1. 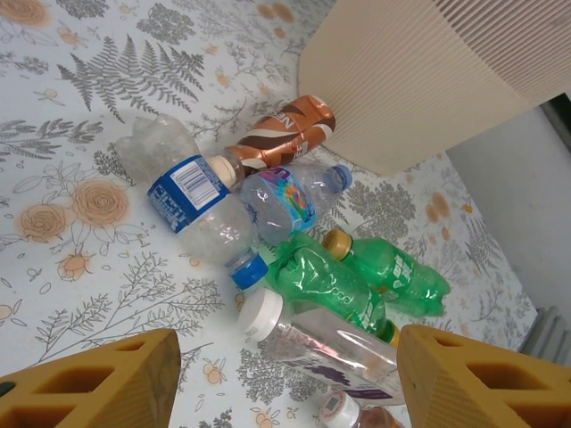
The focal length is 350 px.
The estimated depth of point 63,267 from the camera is 24.7 centimetres.
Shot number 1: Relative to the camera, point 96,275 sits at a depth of 25.7 centimetres.
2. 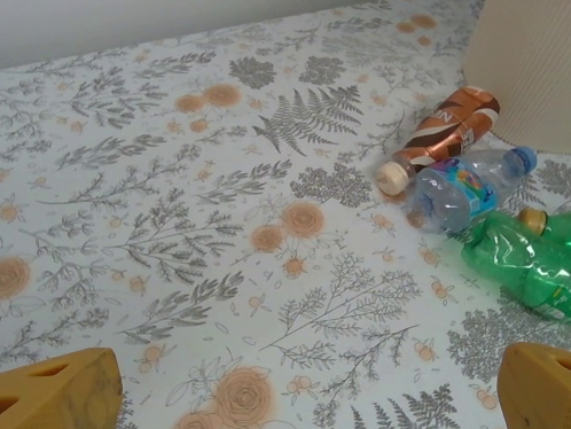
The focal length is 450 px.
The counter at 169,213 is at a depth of 43.1 centimetres.
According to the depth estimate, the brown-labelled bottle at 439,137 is 46.0 centimetres from the camera.
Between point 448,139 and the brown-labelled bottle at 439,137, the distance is 1.0 centimetres.
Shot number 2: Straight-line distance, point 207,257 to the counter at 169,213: 6.1 centimetres.
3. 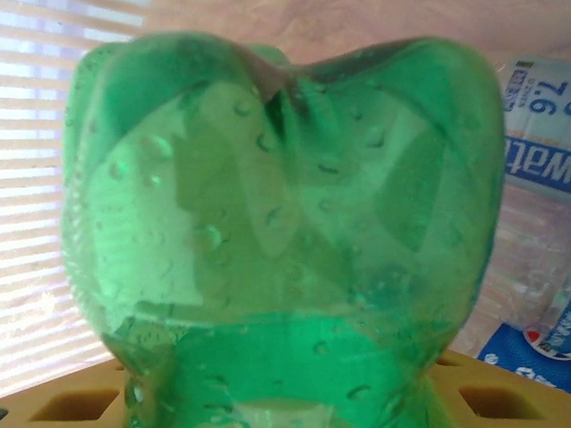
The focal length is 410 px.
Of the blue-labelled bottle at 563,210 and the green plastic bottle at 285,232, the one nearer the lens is the green plastic bottle.
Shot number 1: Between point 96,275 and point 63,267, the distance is 2.3 centimetres.
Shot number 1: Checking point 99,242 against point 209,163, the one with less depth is point 99,242.
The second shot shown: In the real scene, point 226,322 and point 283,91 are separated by 29.9 centimetres, point to point.
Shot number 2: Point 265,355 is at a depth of 36.4 centimetres.
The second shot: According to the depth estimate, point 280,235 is 43.0 centimetres from the camera.
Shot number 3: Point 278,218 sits 6.4 centimetres from the camera.
